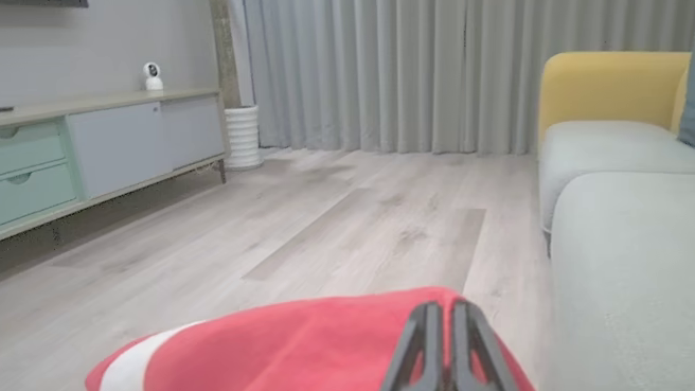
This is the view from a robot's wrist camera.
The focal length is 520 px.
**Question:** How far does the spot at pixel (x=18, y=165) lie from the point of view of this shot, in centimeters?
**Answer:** 192.4 cm

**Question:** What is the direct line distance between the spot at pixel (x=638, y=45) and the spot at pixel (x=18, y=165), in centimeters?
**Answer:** 334.4 cm

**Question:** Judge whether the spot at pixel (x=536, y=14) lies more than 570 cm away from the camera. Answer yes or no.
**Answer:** no

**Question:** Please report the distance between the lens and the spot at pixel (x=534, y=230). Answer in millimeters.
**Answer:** 2019 mm

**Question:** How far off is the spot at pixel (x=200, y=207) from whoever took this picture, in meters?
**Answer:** 2.625 m

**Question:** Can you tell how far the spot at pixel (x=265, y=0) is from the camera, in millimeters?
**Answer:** 3963 mm

